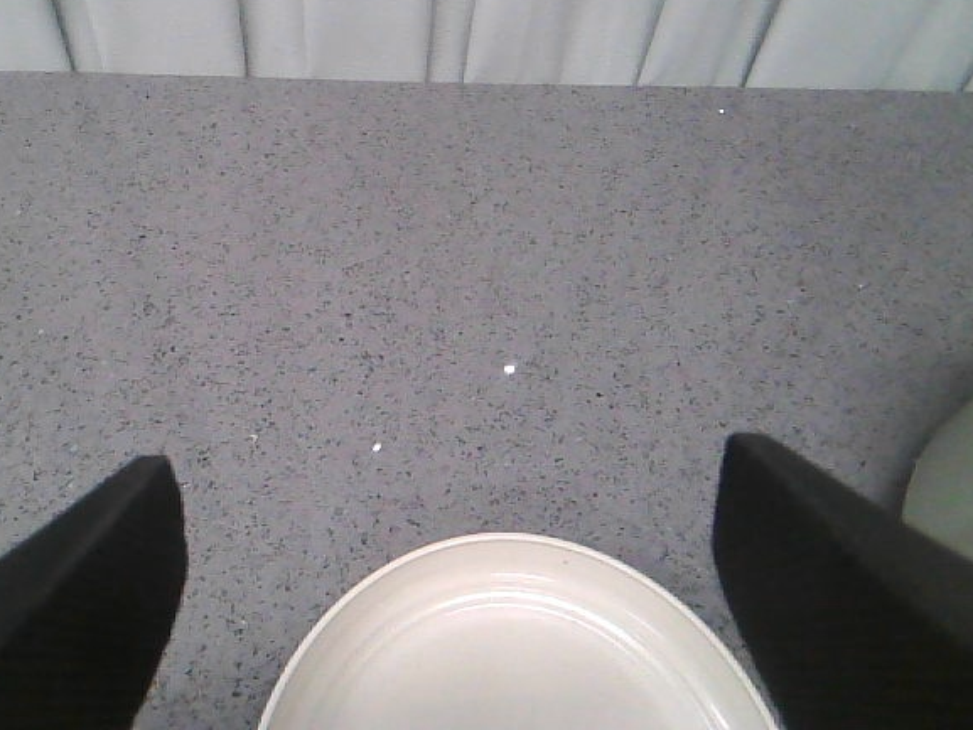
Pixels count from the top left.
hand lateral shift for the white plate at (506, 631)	Right by 2.9 cm
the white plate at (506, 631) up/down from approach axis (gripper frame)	Down by 18.8 cm
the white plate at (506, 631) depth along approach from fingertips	16.9 cm
